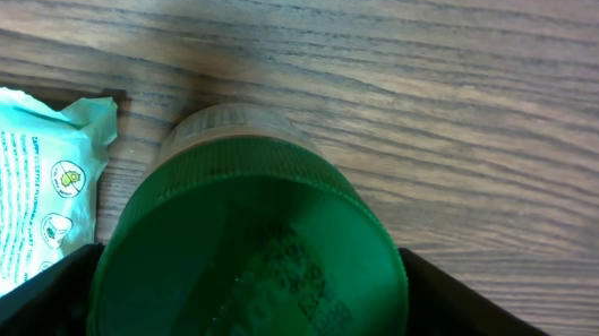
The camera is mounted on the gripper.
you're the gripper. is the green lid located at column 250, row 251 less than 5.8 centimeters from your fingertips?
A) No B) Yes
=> B
